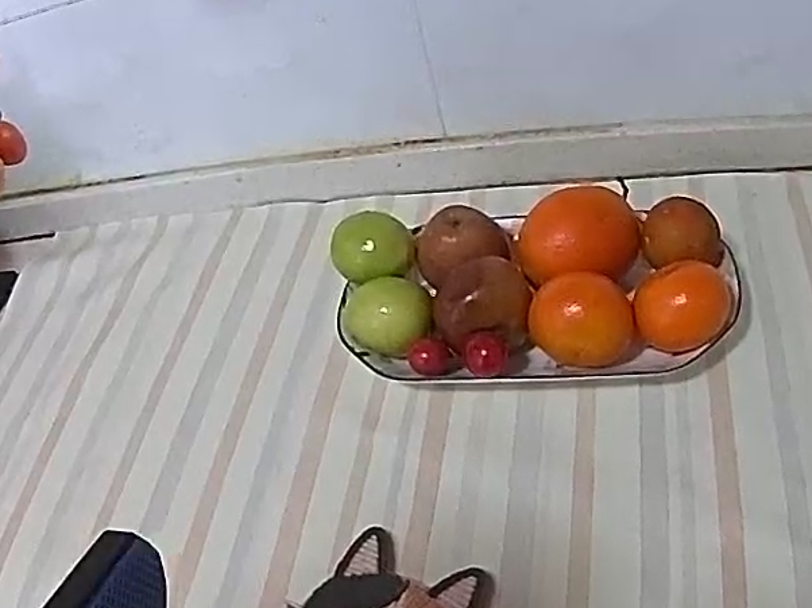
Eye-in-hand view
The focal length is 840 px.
Measured from the camera, the green apple seen at 381,316 is 54.1 centimetres away.
The breadth of the big orange seen at 583,224 is about 8.1 centimetres.
Along the camera's viewing axis, the green fruit seen at 372,243 is 57.0 centimetres out.
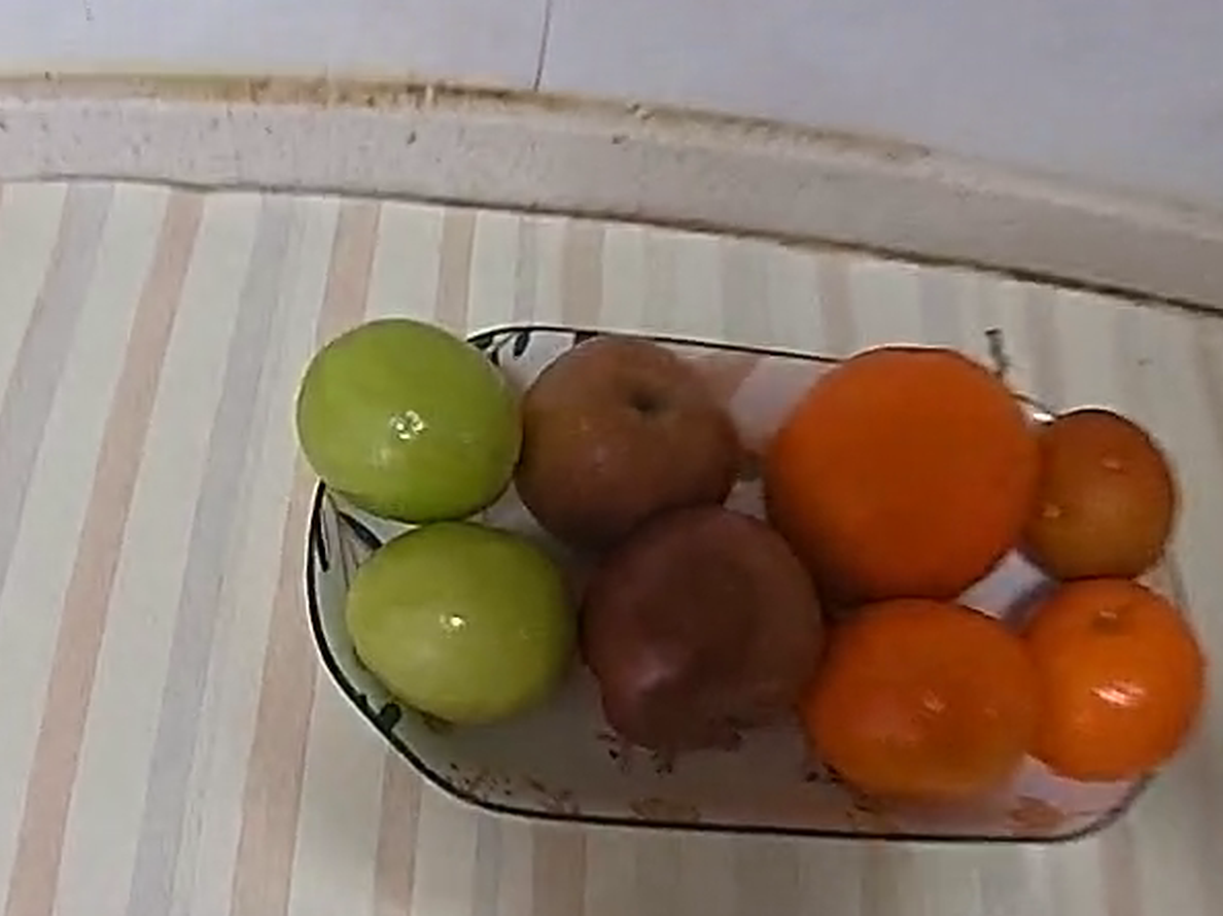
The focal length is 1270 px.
Measured from the camera, the orange seen at 909,458 is 32.5 centimetres away.
The breadth of the green apple seen at 406,420 is about 5.8 centimetres.
Along the camera's viewing axis, the plate is 34.6 centimetres out.
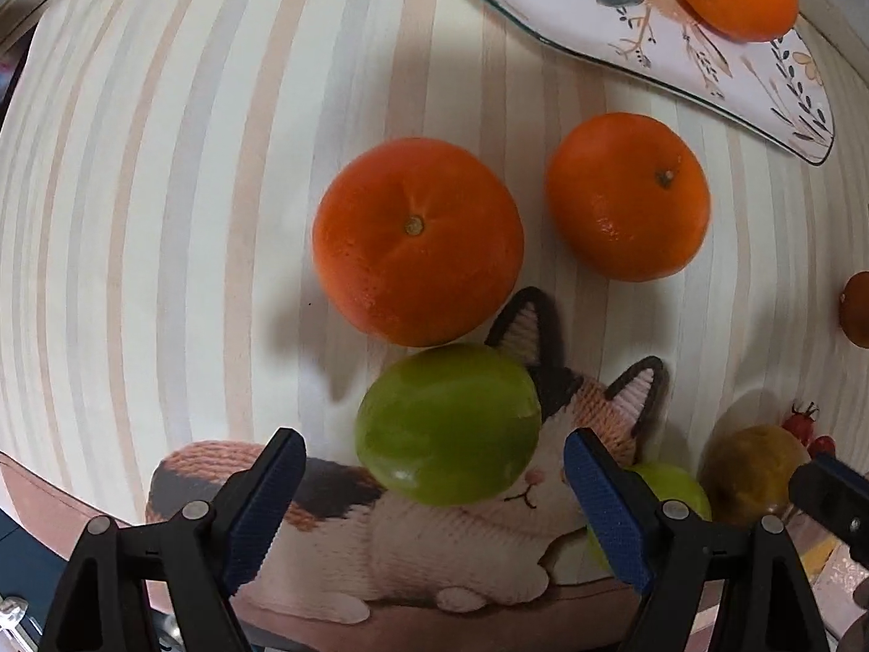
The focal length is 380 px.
Measured from the camera, the larger orange seen at 418,232 is 8.9 centimetres away.
The breadth of the larger orange seen at 418,232 is about 5.6 centimetres.
Along the camera's viewing axis, the plate is 12.3 centimetres out.
